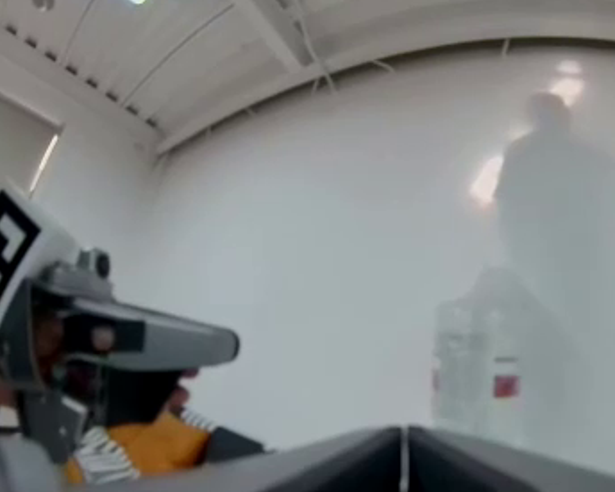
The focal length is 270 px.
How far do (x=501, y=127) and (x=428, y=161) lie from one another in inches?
14.25

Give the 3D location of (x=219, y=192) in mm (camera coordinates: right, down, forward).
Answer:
(-629, -381, 2010)

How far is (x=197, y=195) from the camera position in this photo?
7.264 feet

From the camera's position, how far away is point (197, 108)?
8.255 feet

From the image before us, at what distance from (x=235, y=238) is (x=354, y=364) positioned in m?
1.058

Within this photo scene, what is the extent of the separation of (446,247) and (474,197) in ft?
0.773

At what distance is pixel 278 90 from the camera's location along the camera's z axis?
1.916m

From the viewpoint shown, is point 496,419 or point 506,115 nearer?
point 496,419

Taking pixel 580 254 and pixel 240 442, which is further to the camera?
pixel 240 442

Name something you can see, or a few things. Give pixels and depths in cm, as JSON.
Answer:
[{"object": "bottle", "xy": [478, 367], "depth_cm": 49.5}]

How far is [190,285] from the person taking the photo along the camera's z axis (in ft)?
5.994

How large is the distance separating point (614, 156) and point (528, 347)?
0.860 m

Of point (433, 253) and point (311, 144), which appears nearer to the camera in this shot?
point (433, 253)

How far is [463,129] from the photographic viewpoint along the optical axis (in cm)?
104.5

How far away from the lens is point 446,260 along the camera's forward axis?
2.875ft

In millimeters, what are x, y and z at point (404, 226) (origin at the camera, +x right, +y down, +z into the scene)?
(380, -87, 1032)

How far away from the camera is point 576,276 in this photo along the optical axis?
22.69 inches

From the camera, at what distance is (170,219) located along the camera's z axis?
2.393 metres
